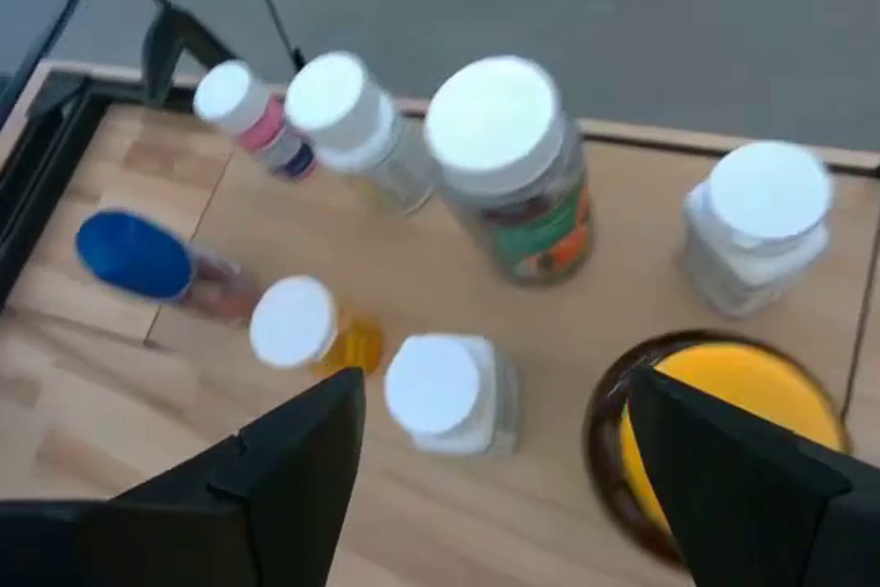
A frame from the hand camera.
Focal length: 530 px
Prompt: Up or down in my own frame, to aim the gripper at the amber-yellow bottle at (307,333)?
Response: Down

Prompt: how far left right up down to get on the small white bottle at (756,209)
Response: Right by 96 millimetres, up by 20 millimetres

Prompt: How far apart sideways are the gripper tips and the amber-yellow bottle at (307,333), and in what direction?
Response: Left by 80 millimetres

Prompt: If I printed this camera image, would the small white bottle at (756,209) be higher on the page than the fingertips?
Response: Yes

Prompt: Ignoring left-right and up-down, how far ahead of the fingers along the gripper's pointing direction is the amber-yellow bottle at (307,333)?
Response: 134 millimetres

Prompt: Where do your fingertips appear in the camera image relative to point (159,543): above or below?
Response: Above

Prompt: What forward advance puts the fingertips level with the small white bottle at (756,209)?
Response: 89 millimetres

